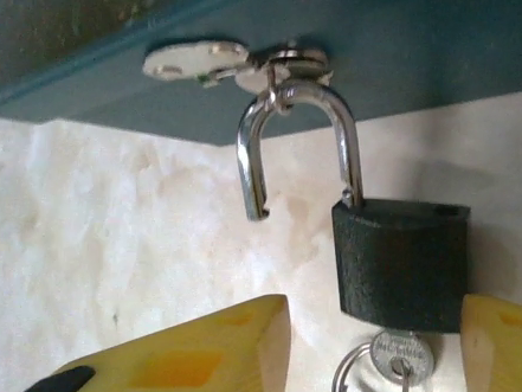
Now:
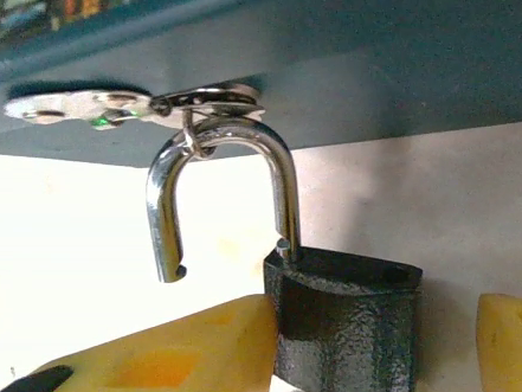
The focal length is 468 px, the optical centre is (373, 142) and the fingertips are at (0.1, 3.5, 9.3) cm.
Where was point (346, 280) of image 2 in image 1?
[403, 217]
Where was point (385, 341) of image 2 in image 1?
[438, 270]
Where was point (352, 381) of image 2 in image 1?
[411, 309]
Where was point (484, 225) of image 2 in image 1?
out of view
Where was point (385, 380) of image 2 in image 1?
[439, 306]
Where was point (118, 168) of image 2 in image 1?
[208, 145]
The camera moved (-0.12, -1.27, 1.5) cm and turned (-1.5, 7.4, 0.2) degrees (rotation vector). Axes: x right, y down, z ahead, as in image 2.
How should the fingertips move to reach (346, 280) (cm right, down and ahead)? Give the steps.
In image 1: (403, 217)
Lens distortion: small
With the camera's turn undone = (403, 217) rotated by (1.5, -7.4, -0.2) degrees = (343, 204)
Parallax in y = 204 - 280 = -76 px
Pixels from centre = 204 - 142 = 62 px
Depth = (focal length · move down - pixels from centre · move ahead) / parallax = (468 · (-1.27) - 62 · 1.5) / (-76) = (-594.36 - 93) / (-76) = -687.36 / (-76) = 9.0 cm
Right of the camera = (x - centre x) · depth / focal length = (346 - 373) · 9.0 / 468 = -0.5 cm
Down from the camera = (y - centre y) · depth / focal length = (280 - 142) · 9.0 / 468 = 2.7 cm
From the fingertips = (right, down, depth) - fingertips = (-0.5, 2.7, 9.0) - (0.1, 3.5, 9.3) = (-0.6, -0.8, -0.3) cm
Would closing now pinch that exact spot? yes
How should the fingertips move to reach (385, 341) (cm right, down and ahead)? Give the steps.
In image 1: (438, 270)
Lens distortion: small
With the camera's turn undone = (438, 270) rotated by (1.5, -7.4, -0.2) degrees = (377, 256)
Parallax in y = 256 - 341 = -85 px
Pixels from centre = 256 - 142 = 114 px
Depth = (focal length · move down - pixels from centre · move ahead) / parallax = (468 · (-1.27) - 114 · 1.5) / (-85) = (-594.36 - 171) / (-85) = -765.36 / (-85) = 9.0 cm
Right of the camera = (x - centre x) · depth / focal length = (385 - 373) · 9.0 / 468 = 0.2 cm
Down from the camera = (y - centre y) · depth / focal length = (341 - 142) · 9.0 / 468 = 3.8 cm
From the fingertips = (right, down, depth) - fingertips = (0.2, 3.8, 9.0) - (0.1, 3.5, 9.3) = (0.1, 0.3, -0.3) cm
Would closing now pinch that exact spot? yes
